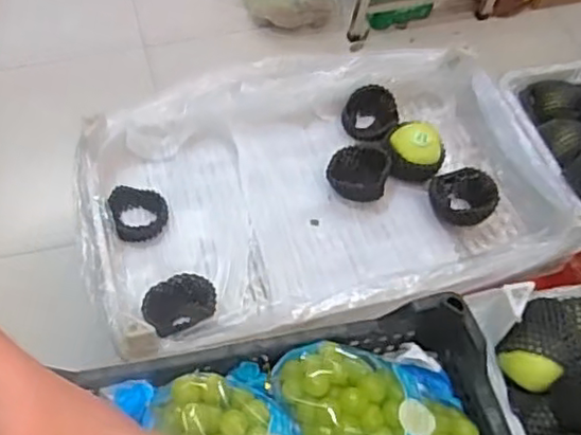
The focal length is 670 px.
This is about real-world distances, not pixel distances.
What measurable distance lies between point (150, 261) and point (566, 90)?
0.800 metres

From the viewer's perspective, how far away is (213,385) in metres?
0.707

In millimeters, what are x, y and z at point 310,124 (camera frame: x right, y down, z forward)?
(28, -159, 1151)

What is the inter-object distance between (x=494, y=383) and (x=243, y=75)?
609 millimetres

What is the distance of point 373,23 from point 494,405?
52.45 inches

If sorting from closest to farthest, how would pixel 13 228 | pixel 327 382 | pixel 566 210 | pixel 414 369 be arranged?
pixel 327 382
pixel 414 369
pixel 566 210
pixel 13 228

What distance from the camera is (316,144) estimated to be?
3.740 feet

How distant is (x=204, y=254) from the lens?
101.2 centimetres

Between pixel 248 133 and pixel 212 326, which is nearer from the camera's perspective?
pixel 212 326

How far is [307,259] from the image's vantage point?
1030 millimetres

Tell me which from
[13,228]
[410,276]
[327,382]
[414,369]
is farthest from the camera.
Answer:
[13,228]

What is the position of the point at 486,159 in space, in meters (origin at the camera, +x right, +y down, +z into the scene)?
(0.308, -0.098, 1.153)

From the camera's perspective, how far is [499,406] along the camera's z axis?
2.519 ft

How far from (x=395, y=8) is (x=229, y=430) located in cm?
141.6

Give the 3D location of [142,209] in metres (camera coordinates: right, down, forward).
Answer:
(-0.233, -0.013, 1.028)

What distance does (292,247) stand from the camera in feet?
3.407

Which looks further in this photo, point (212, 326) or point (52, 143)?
point (52, 143)

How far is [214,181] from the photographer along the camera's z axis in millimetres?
1074

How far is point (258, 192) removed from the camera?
1.069m

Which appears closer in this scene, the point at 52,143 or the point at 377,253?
the point at 377,253

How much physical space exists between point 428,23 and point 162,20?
800mm

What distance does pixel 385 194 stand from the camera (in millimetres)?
1089

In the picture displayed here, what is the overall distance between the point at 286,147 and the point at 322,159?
0.063 meters
